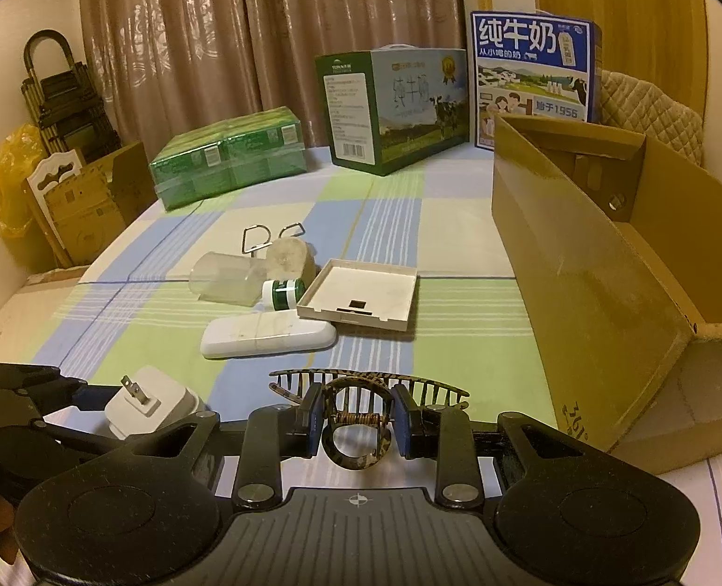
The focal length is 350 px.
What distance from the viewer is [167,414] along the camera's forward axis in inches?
7.40

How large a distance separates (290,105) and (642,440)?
5.249 feet

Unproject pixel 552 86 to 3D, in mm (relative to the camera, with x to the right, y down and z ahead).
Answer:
(317, -348, 442)

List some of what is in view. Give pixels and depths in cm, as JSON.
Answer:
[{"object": "open cardboard box", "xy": [592, 289], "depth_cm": 14.4}]

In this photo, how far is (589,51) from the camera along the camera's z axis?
0.357m

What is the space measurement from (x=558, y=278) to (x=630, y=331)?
0.290 feet

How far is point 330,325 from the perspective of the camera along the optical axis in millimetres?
270

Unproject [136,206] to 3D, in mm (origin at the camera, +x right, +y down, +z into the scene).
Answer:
(-823, -330, 1068)

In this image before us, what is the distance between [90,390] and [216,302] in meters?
0.166

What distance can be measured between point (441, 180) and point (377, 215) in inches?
5.83

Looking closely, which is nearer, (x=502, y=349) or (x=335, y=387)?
(x=335, y=387)

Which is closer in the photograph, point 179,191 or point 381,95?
point 381,95

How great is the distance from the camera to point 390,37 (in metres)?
1.131

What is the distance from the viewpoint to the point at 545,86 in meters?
0.451

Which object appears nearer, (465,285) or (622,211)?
(465,285)

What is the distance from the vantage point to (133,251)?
0.450m

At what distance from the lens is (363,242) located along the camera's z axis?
38.5 centimetres

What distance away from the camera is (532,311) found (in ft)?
0.832
